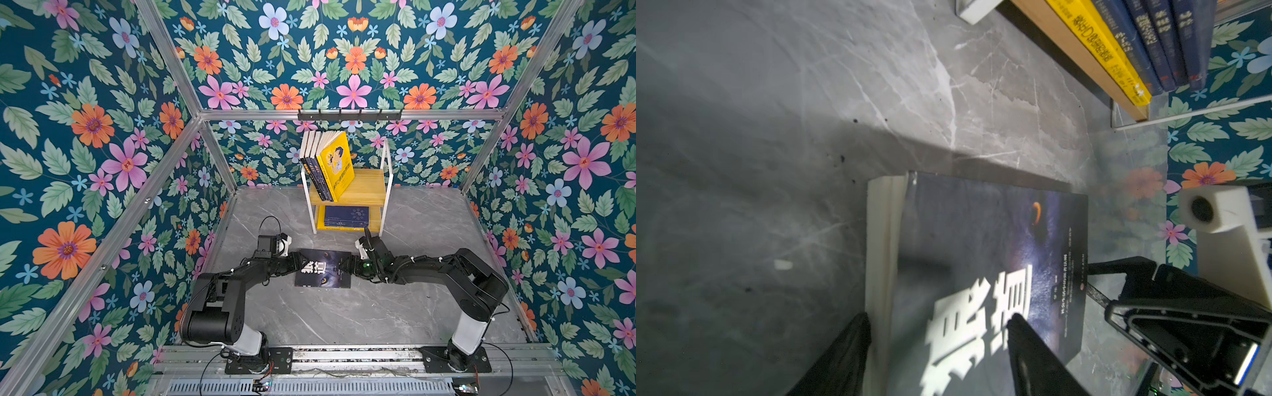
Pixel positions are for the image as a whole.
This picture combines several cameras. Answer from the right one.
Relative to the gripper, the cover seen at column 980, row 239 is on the right.
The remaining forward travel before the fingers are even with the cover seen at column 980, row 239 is 24 mm.
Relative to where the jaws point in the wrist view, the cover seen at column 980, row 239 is 24 mm up.
